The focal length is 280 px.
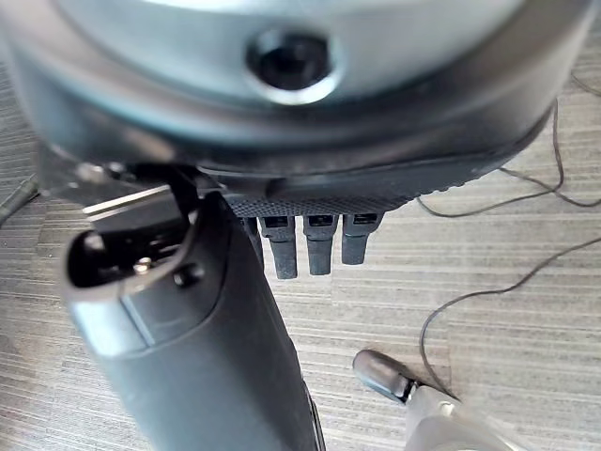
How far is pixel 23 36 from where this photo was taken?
0.04 metres

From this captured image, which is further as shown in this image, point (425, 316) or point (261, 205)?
point (425, 316)

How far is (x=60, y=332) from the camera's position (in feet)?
3.10

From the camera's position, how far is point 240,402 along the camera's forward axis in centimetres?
6.3

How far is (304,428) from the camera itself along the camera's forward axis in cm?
8.9

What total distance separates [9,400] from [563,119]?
6.115ft

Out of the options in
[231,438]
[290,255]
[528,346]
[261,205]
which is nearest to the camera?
[231,438]

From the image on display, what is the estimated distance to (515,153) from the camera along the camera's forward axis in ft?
0.22

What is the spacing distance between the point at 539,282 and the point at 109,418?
3.822 feet

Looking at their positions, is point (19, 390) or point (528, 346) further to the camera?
point (19, 390)

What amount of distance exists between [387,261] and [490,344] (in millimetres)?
268

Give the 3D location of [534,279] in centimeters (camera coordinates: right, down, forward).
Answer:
(49.6, 9.1, 60.0)

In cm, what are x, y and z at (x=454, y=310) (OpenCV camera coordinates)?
(34.5, 16.5, 63.4)

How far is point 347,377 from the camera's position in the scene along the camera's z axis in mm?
659

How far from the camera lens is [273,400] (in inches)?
2.81

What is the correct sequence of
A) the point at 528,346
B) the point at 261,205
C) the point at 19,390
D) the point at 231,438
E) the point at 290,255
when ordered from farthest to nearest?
the point at 19,390
the point at 528,346
the point at 290,255
the point at 261,205
the point at 231,438

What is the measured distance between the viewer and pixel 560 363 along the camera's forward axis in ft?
1.85

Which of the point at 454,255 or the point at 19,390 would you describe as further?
the point at 19,390

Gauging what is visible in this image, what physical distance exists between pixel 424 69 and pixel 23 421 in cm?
146.1

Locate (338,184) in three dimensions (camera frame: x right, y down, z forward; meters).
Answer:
(0.009, -0.013, 0.069)

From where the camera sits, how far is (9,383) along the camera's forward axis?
99.0cm

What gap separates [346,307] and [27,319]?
1.14m

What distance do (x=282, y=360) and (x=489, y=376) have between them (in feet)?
2.32
